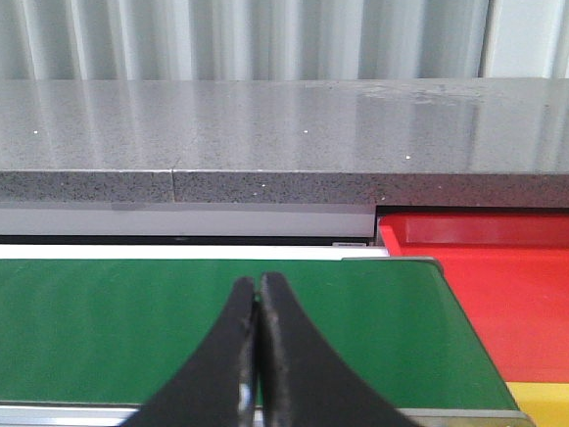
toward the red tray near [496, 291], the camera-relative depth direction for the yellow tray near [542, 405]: farther
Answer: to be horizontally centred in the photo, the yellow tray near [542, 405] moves left.
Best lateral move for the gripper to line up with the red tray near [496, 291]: right.
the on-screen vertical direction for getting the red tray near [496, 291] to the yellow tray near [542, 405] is down
